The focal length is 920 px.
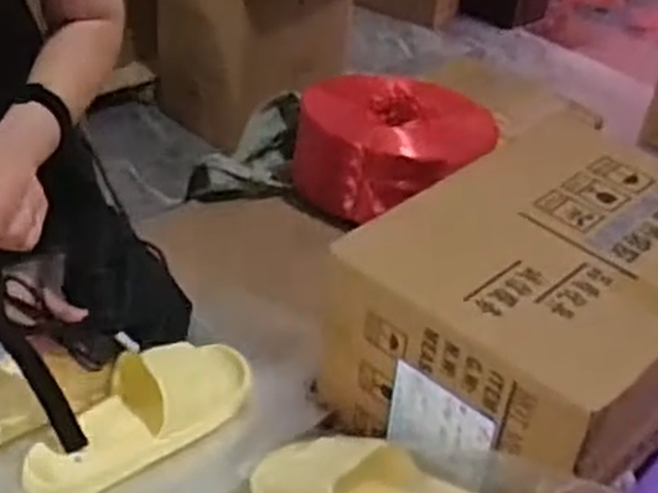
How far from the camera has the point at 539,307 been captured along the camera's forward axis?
77.7cm

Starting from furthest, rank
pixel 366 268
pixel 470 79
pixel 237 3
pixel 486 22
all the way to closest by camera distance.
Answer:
pixel 486 22 > pixel 237 3 > pixel 470 79 > pixel 366 268

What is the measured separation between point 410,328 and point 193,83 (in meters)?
1.621

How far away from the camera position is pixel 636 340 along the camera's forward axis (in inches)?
29.84

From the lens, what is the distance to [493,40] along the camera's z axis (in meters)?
2.842

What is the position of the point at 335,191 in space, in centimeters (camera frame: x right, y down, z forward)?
(0.8, -7.2, 120.9)

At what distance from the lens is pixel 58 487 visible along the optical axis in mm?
837

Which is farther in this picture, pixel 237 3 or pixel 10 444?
pixel 237 3

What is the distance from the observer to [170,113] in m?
2.413

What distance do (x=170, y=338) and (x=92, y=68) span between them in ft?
0.954

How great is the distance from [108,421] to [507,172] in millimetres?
457

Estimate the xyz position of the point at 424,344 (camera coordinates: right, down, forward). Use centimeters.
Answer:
(8.1, 8.3, 78.7)

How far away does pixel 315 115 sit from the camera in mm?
1202

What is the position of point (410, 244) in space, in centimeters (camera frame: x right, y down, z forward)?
(7.3, -0.2, 82.5)

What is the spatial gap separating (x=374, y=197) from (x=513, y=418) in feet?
1.600

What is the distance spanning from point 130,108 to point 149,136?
13.3 cm

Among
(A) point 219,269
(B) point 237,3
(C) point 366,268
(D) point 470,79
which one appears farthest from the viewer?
(B) point 237,3

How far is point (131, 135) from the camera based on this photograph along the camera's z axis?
234.2 centimetres

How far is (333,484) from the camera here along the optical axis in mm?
773

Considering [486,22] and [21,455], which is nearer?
[21,455]

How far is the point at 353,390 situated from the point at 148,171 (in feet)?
4.883

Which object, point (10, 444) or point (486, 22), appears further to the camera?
point (486, 22)

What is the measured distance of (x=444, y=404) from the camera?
801 millimetres
